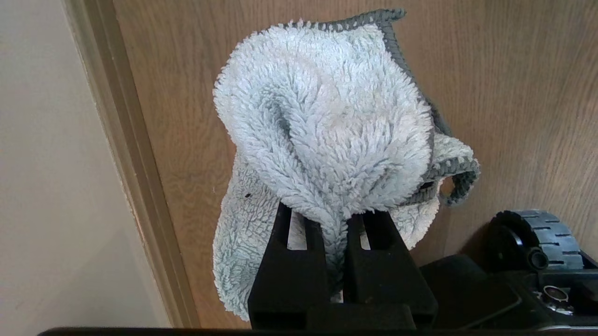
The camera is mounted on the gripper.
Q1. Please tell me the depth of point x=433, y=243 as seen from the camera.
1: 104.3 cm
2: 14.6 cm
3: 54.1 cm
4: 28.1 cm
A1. 3: 54.1 cm

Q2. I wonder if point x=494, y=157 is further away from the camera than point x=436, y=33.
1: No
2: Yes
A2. 2: Yes

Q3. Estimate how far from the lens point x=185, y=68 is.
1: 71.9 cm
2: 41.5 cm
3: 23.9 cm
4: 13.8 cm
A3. 2: 41.5 cm

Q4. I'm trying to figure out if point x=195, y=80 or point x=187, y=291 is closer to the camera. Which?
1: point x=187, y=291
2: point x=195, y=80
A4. 2: point x=195, y=80

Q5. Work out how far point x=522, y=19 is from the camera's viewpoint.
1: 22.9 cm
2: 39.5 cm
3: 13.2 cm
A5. 2: 39.5 cm

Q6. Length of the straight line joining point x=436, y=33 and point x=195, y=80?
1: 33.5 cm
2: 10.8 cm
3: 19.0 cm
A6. 1: 33.5 cm

